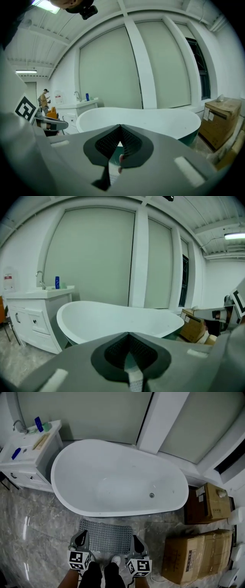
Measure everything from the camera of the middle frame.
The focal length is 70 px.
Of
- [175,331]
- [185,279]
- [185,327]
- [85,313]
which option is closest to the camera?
[175,331]

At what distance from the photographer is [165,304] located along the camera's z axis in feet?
4.077

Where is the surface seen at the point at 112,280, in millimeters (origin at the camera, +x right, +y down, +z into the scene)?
(-159, -212, 991)

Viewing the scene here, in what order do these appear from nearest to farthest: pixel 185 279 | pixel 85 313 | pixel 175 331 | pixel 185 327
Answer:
pixel 175 331, pixel 85 313, pixel 185 327, pixel 185 279

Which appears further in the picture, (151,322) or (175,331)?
(151,322)

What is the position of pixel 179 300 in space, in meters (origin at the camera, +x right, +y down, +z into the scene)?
(1.688, 0.176, 1.546)

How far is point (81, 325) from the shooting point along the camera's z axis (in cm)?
47.2

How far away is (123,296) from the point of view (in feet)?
3.473

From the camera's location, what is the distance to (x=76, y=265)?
2.772 ft

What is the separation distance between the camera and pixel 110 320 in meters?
0.756

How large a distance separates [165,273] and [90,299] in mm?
1443

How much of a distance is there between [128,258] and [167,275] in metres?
0.860

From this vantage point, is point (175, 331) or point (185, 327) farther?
point (185, 327)

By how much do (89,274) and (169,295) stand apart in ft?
5.080

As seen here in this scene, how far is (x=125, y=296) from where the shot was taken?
107.1 centimetres

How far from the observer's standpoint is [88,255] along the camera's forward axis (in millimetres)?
866

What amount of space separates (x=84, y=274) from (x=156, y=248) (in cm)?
135.1

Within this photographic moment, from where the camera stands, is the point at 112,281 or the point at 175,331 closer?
the point at 175,331

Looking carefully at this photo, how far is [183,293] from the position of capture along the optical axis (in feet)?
4.858

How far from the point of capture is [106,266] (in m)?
0.947

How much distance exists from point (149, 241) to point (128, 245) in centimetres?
45.5

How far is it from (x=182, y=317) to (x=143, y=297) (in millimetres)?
814

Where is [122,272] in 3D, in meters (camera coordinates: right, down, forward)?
(0.005, -0.335, 1.015)
